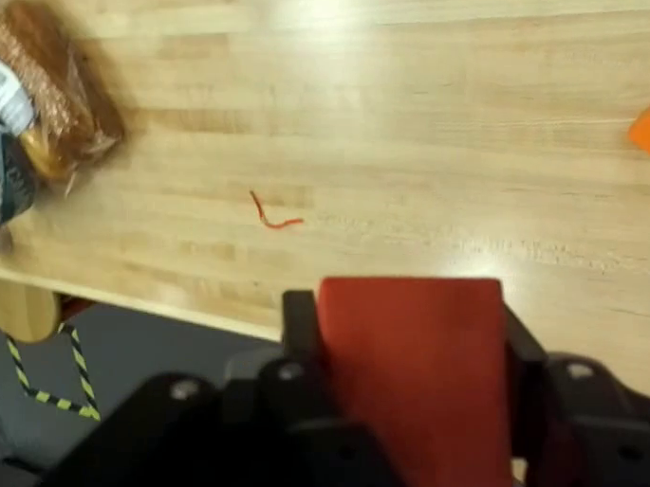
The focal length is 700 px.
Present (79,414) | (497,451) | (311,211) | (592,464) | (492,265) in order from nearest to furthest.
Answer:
(592,464), (497,451), (492,265), (311,211), (79,414)

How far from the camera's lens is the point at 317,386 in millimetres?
121

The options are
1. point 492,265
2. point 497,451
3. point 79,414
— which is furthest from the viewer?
point 79,414

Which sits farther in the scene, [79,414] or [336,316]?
[79,414]

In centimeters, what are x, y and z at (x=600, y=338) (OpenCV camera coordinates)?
(24.1, 8.5, 63.3)

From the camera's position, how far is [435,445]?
0.134m

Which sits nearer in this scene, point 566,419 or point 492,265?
point 566,419

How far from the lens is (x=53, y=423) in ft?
8.856

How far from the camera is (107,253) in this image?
91.0 centimetres

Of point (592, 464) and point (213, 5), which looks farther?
point (213, 5)

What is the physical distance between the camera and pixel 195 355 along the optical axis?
6.669 feet

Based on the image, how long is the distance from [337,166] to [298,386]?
1.913 ft

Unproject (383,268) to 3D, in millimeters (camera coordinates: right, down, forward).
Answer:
(59, 26, 713)

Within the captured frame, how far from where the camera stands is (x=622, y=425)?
10.8 centimetres

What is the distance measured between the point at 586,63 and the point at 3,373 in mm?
2740

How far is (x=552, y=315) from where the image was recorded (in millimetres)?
646

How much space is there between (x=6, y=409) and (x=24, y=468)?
33.2 centimetres

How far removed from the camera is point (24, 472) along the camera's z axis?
2961mm

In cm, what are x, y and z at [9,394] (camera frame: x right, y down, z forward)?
(-130.9, 62.7, 277.6)

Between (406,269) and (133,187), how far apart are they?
35.7 centimetres

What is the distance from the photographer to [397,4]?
60.6 centimetres

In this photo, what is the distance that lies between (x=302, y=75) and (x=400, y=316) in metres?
0.565

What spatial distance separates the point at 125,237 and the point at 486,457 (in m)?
0.804
